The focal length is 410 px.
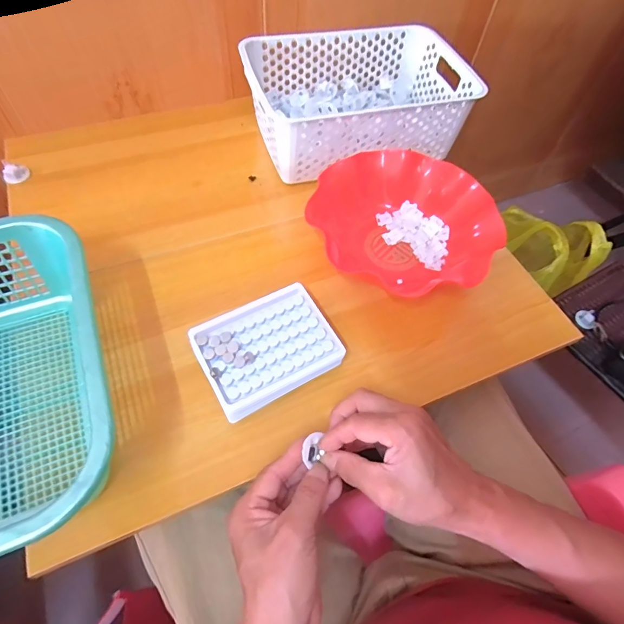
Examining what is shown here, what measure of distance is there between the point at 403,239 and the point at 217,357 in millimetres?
293

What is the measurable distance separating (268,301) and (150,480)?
20.6cm

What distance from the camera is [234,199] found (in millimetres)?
573

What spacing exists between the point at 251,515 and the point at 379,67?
68.3cm

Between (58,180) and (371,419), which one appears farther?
(58,180)

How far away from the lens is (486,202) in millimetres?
516

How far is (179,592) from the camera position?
359 millimetres

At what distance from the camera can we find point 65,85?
0.590m

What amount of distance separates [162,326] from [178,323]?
18 millimetres

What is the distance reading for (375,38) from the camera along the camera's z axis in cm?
63.6

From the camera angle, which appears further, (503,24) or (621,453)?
(621,453)

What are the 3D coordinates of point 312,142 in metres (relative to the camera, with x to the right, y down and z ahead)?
(0.000, -0.220, 0.526)

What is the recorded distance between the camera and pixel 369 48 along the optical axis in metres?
0.642

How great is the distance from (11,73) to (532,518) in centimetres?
78.9

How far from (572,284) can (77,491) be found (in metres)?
0.812

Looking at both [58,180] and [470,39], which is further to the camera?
[470,39]

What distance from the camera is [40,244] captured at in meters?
0.406

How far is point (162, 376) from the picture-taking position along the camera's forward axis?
0.427m

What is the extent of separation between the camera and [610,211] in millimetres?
1304

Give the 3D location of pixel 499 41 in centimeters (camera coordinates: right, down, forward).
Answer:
(38.7, -55.7, 83.5)

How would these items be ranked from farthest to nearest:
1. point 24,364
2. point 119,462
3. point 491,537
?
point 24,364 → point 119,462 → point 491,537

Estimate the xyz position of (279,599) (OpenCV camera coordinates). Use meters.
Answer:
(-0.021, 0.188, 0.264)

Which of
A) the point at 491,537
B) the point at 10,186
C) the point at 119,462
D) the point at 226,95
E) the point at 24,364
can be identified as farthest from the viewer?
the point at 226,95
